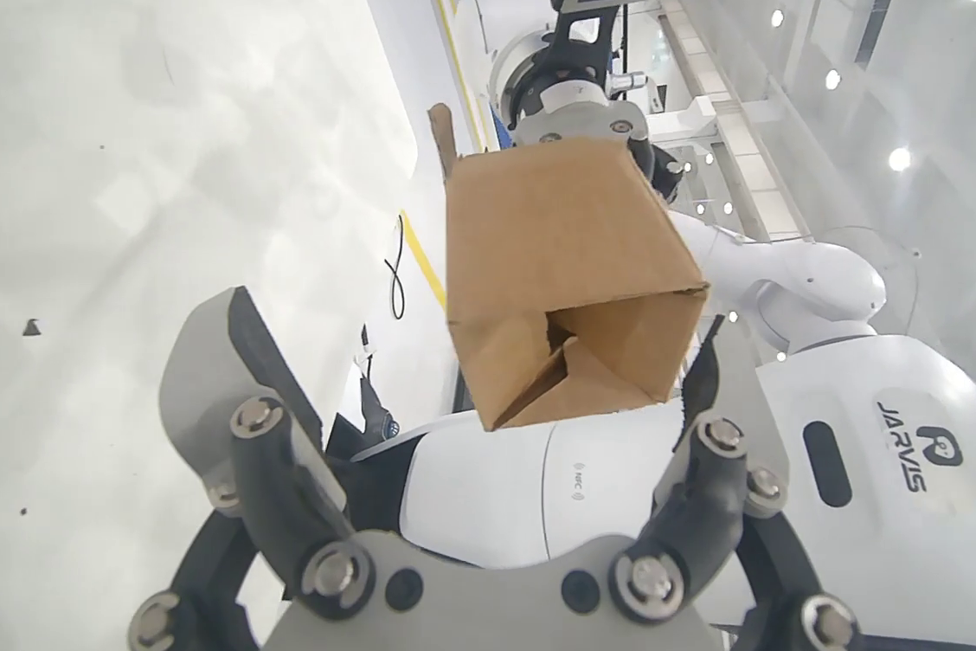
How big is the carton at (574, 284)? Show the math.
Actual size ≈ 12.0 cm
Edges: (552, 143), (595, 414)
Size in the image = √((595 - 552)² + (414 - 143)²) = 274 px
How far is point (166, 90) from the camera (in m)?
0.250
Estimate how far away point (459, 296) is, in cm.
13.2
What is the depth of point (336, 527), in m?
0.067
